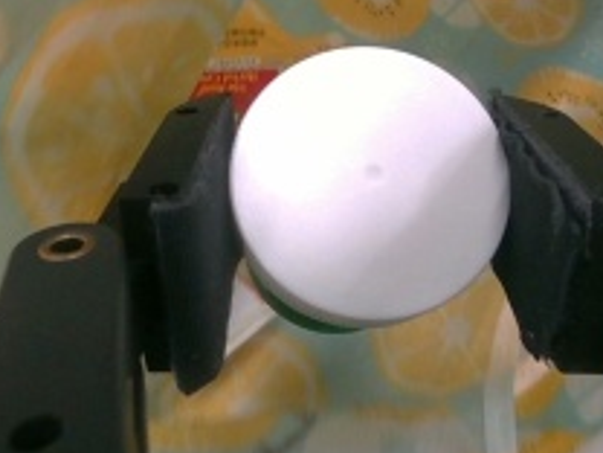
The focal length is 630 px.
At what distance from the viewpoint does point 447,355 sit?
0.675 ft

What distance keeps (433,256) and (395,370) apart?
13.1cm

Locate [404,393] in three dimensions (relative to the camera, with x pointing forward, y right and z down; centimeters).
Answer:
(20.1, 3.3, 5.3)

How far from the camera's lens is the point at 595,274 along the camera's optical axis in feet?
0.222

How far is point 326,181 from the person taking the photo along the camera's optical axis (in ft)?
0.263

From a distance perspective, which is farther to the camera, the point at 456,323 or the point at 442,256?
the point at 456,323

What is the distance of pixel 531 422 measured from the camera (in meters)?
0.202

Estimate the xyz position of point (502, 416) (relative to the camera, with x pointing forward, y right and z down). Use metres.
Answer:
(0.202, 0.065, 0.061)

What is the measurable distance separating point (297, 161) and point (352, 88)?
0.044 feet

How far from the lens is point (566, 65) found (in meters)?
0.250

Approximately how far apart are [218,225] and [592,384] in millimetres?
176

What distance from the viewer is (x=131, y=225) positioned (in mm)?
72

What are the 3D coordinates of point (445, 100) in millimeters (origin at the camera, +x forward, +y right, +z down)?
(85, 20, -17)

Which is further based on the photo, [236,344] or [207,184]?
[236,344]

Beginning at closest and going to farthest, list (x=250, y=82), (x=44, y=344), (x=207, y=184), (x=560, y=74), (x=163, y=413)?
(x=44, y=344) → (x=207, y=184) → (x=163, y=413) → (x=250, y=82) → (x=560, y=74)

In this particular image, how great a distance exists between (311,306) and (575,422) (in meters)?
0.161

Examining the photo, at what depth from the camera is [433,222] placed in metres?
0.080

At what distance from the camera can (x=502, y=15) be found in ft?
0.840

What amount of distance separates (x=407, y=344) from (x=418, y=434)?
2.8 cm

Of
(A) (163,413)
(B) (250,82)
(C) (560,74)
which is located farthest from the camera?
(C) (560,74)

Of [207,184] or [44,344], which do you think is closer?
[44,344]

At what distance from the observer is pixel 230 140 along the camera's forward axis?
0.094 meters
